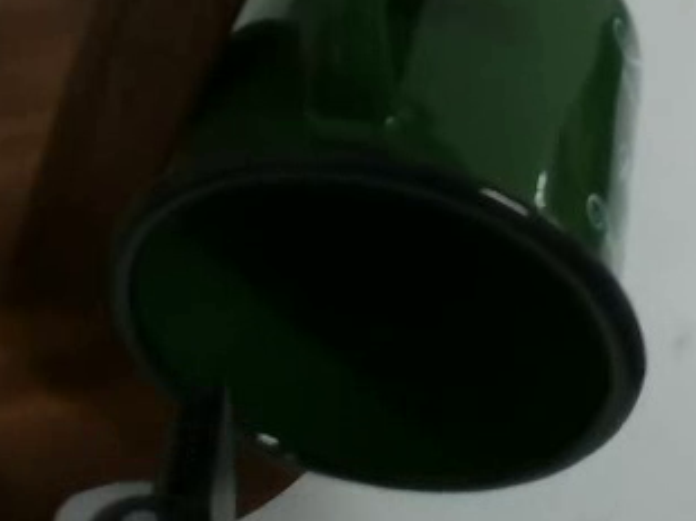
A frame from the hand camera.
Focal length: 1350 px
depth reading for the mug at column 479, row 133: 20 cm
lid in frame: No
